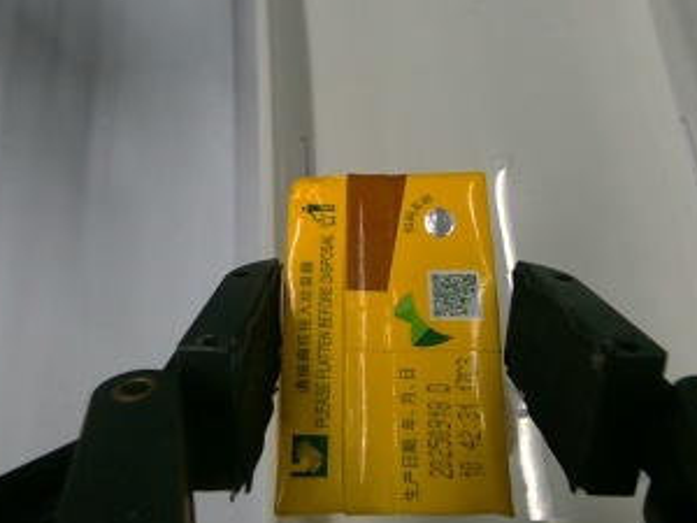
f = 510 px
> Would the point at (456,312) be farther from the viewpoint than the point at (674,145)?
No
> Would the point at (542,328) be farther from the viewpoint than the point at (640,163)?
No
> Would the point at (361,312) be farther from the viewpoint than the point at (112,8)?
No
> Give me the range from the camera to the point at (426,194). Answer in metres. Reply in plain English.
The photo places the point at (426,194) at a depth of 0.08 m.
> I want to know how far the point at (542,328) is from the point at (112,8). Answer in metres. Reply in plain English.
Straight-line distance, the point at (542,328) to the point at (112,8): 0.26 m.
